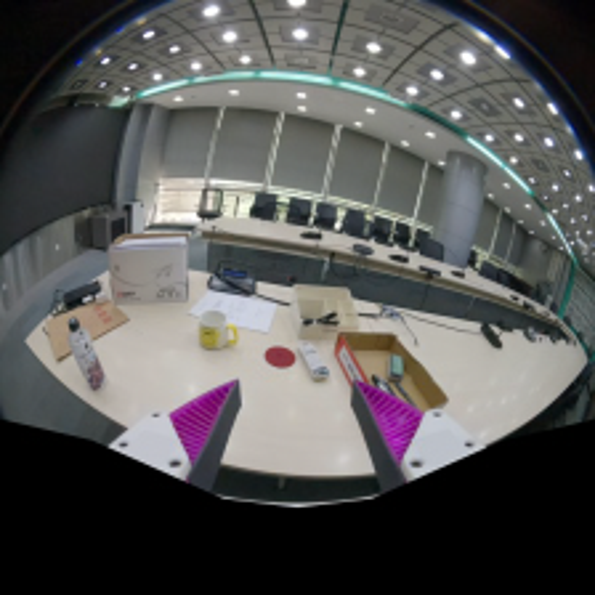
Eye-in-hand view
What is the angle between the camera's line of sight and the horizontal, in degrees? 26
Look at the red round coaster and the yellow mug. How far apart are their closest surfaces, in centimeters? 9
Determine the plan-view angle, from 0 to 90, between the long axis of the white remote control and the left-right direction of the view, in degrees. 69
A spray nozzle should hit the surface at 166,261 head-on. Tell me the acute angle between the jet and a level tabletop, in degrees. 2
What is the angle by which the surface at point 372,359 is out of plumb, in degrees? 89
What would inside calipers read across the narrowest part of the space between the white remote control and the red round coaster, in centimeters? 1
